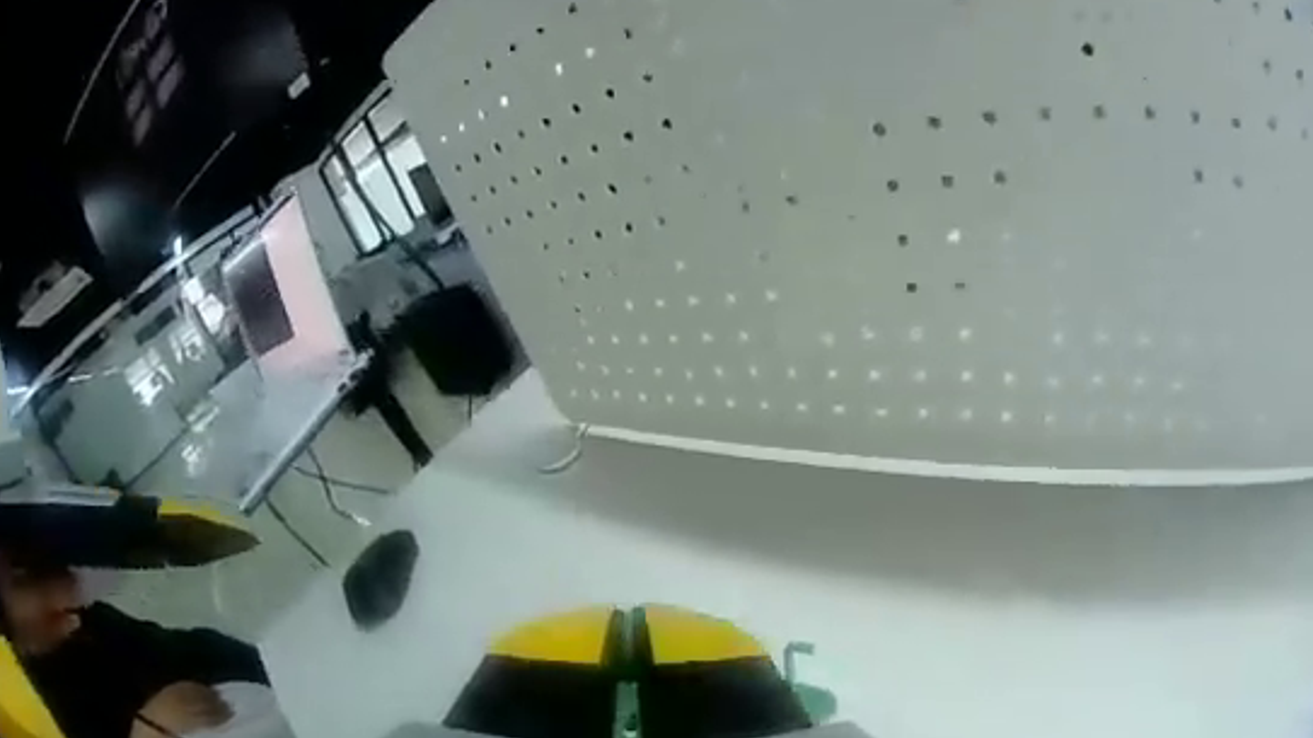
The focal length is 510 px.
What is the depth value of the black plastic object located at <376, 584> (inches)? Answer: 14.4
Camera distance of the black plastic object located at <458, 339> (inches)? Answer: 101.6
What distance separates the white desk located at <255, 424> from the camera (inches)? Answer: 24.6
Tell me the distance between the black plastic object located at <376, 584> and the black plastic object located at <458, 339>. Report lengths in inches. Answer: 91.6
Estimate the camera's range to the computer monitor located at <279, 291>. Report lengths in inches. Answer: 24.2
